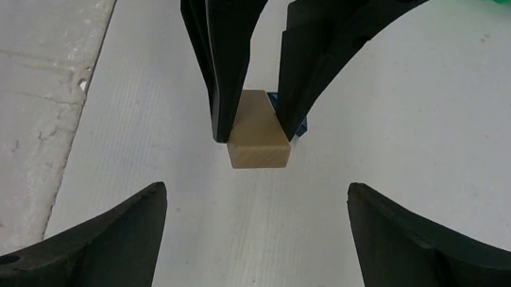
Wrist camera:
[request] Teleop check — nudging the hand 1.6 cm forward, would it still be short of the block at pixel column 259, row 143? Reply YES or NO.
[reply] YES.
